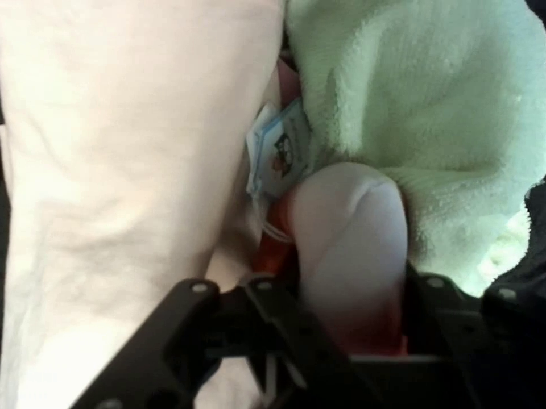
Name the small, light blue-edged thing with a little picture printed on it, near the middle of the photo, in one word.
Tag
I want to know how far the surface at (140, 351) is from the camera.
9.4 centimetres.
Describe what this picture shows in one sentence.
A black gripper reaches down to a white and reddish-orange item lying between pale pink fabric and fuzzy light green fabric, with a small printed tag nearby.
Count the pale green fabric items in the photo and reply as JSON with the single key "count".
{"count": 1}
